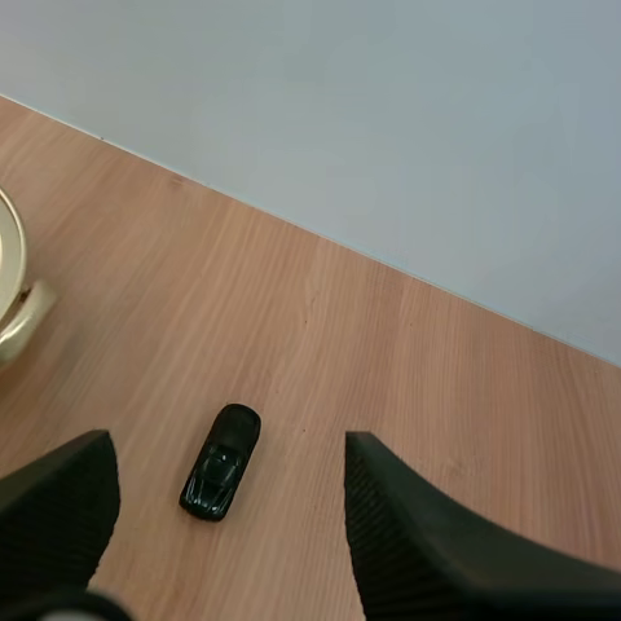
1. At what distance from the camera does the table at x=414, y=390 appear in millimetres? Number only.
376
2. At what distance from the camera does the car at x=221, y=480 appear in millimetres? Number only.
274
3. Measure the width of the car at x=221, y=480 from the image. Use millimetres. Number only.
27
